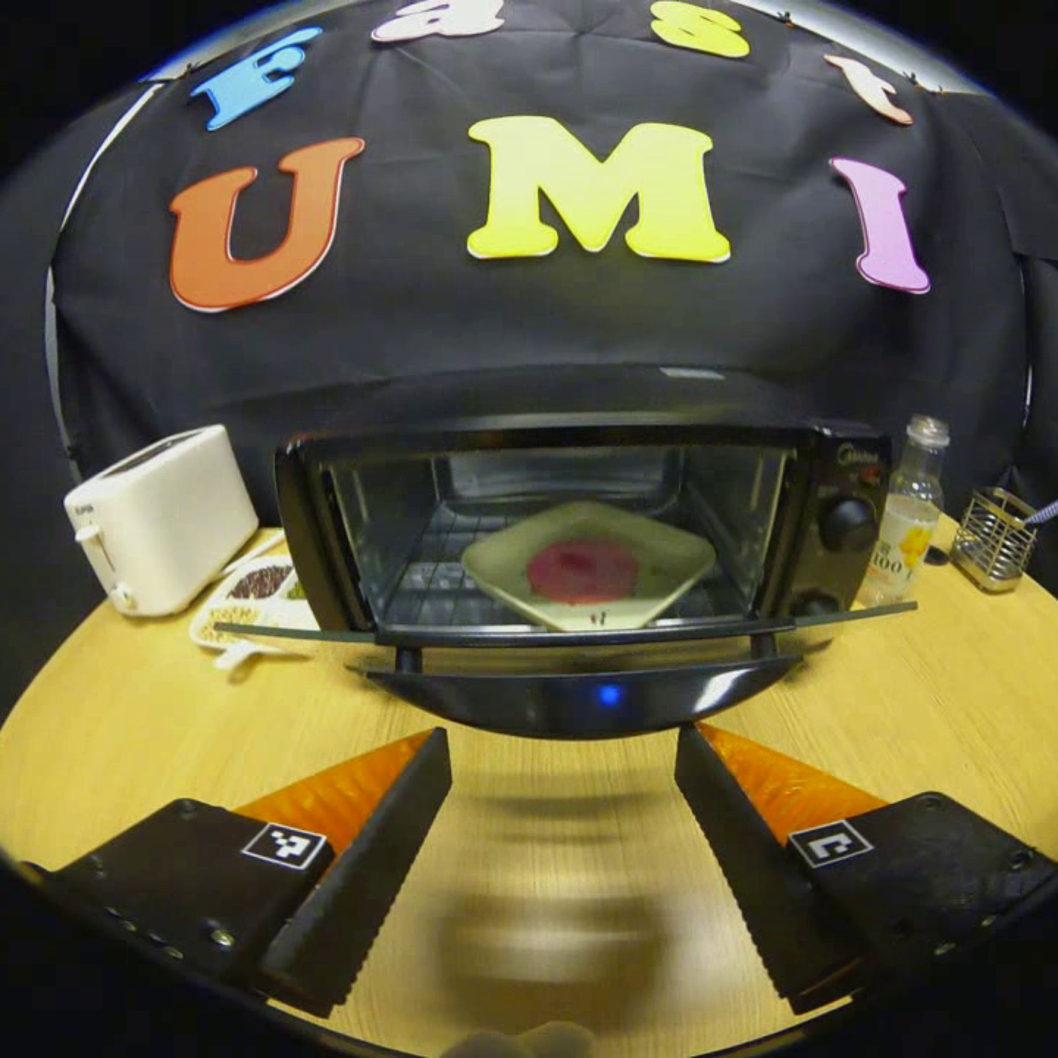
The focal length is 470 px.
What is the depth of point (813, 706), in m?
0.25
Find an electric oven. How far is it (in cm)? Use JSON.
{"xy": [573, 531], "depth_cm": 34.1}
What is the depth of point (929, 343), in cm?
50.7
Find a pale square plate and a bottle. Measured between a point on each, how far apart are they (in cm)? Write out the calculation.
Pale square plate: at (516, 565), depth ≈ 30.6 cm
Bottle: at (910, 509), depth ≈ 28.7 cm
Gap in the image plane ≈ 29.6 cm
Depth gap = 30.6 - 28.7 = 1.9 cm
Distance = sqrt(gap in the image plane^2 + depth gap^2) = sqrt(29.6^2 + 1.9^2) = 29.7 cm
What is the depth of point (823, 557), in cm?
22.1
